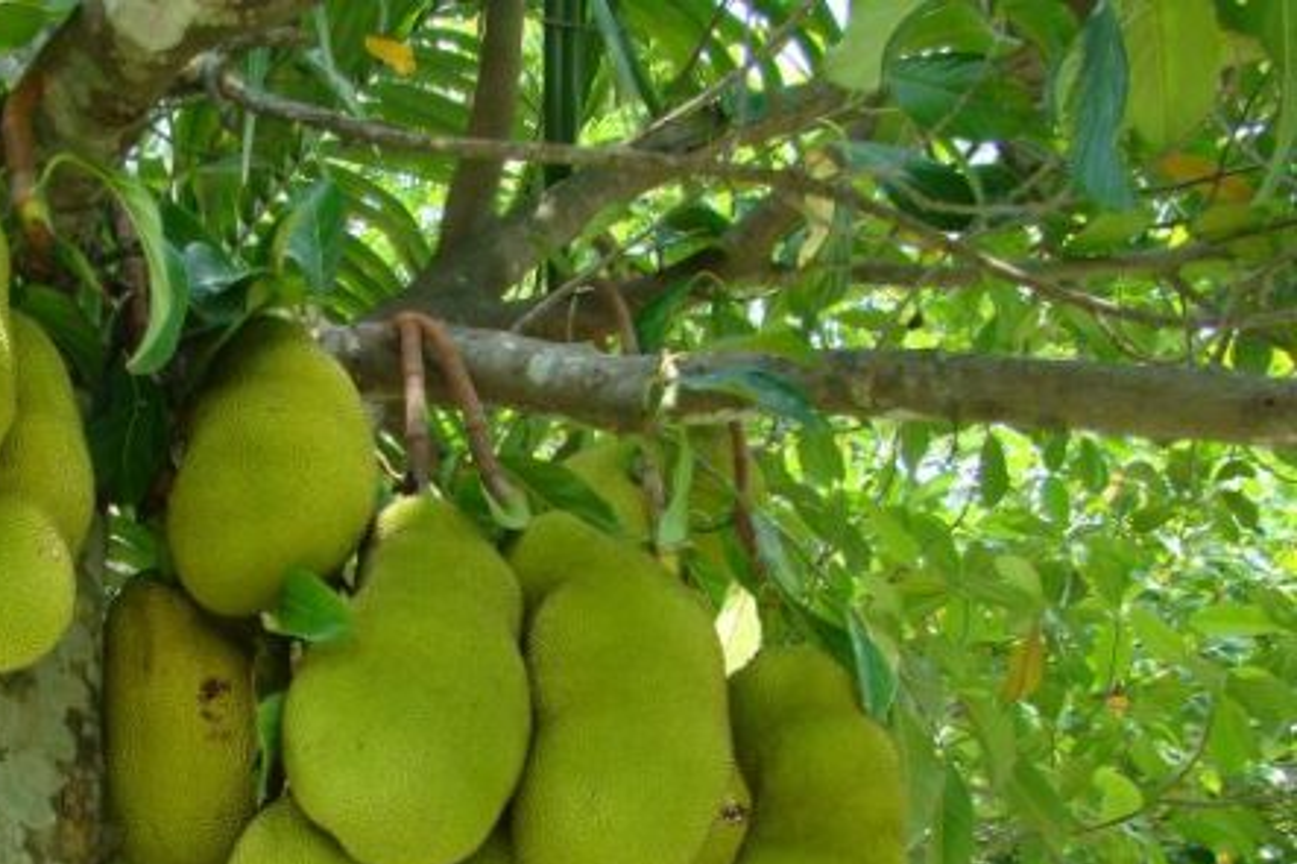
**Actual length of the jackfruit stem at (469, 408), please. Report lengths in centimeters. No need to be exact.**
Looks like 22 cm.

